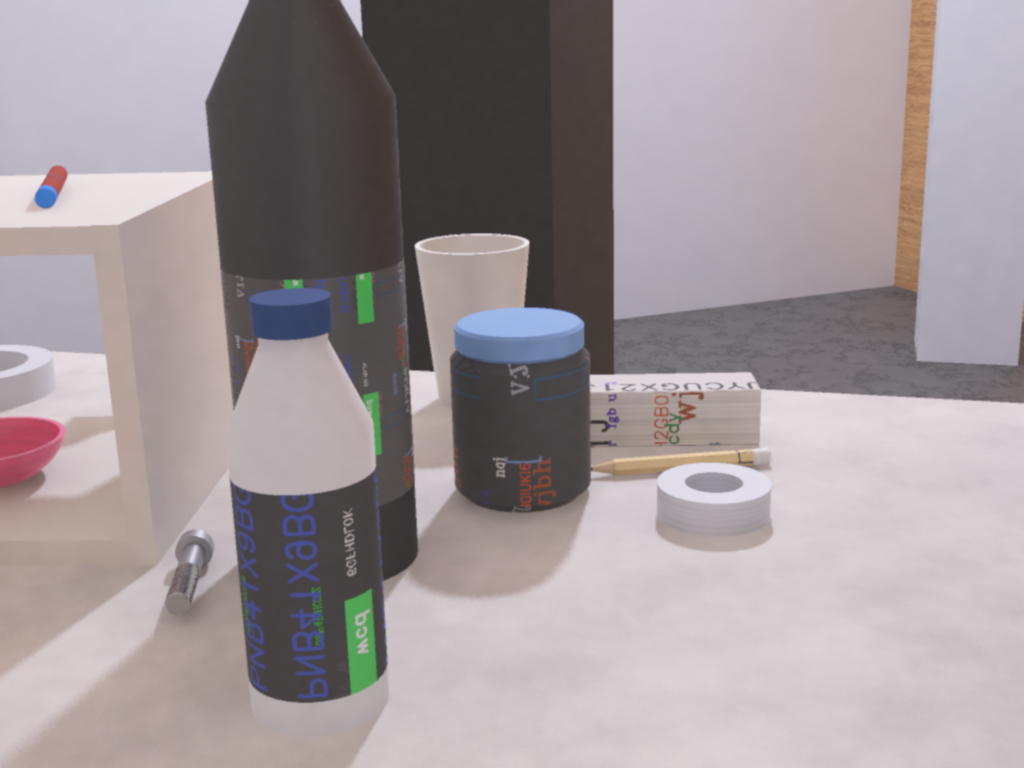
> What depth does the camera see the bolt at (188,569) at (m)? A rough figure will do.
0.61
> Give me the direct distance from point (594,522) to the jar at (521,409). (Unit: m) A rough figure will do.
0.07
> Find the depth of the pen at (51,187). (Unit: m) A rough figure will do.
0.67
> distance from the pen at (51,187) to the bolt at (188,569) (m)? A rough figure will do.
0.22
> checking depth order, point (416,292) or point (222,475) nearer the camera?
point (222,475)
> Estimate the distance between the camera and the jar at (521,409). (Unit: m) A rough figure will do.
0.68
